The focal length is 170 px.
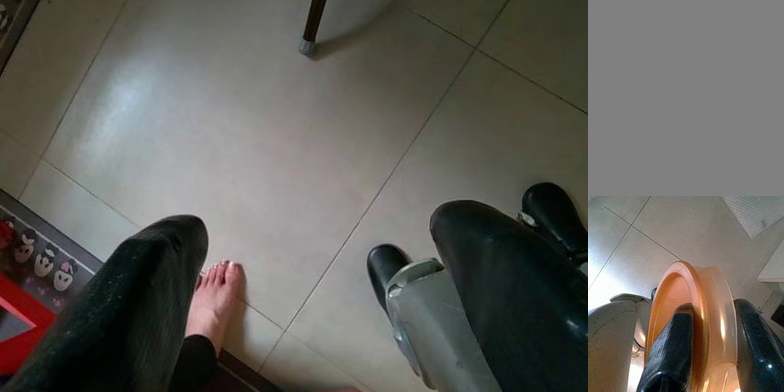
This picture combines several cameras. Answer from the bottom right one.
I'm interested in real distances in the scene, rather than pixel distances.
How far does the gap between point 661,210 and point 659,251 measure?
0.149 meters

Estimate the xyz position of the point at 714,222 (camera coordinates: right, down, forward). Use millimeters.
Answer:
(107, -266, 606)

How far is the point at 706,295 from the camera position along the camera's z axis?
89mm

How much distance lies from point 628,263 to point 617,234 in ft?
0.377

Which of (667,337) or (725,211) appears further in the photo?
(725,211)

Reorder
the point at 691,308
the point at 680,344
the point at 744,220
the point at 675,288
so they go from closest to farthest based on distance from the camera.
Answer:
the point at 680,344 → the point at 691,308 → the point at 675,288 → the point at 744,220

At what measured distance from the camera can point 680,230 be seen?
0.629 m

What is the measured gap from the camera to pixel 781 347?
59 millimetres

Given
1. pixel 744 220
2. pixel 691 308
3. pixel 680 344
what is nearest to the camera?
pixel 680 344

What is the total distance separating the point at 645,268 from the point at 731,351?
0.618 m

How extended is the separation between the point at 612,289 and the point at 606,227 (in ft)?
0.763

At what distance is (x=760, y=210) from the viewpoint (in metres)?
0.576

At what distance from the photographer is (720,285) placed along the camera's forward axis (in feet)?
0.302

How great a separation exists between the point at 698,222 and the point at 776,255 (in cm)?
31.4

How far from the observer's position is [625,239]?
2.096 ft

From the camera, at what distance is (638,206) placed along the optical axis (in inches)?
24.55

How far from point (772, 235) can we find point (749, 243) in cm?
8.8

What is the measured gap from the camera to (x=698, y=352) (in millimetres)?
79

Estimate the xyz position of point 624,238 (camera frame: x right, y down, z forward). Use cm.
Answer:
(-22.9, -20.9, 63.8)

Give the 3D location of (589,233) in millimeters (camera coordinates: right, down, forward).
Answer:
(-357, -224, 638)

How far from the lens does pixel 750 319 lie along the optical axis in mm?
69

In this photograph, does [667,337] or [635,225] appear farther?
[635,225]
